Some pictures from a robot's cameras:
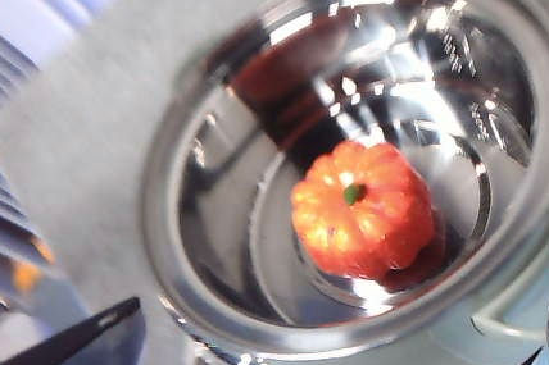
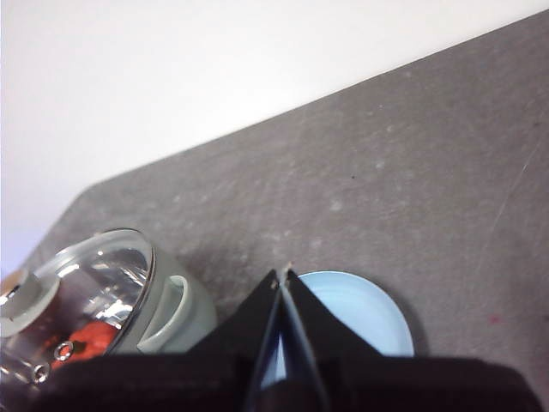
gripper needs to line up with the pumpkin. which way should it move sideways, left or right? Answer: left
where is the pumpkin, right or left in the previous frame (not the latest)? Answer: right
